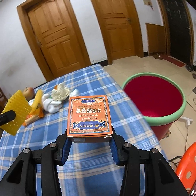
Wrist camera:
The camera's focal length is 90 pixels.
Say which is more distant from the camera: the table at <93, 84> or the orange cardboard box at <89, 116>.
The table.

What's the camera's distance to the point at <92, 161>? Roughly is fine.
I'd estimate 14 cm.

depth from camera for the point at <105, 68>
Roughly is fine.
That's 180 cm.

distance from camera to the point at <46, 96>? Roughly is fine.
The depth is 27 cm.

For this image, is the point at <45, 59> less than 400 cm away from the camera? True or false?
true

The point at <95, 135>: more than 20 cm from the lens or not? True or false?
false

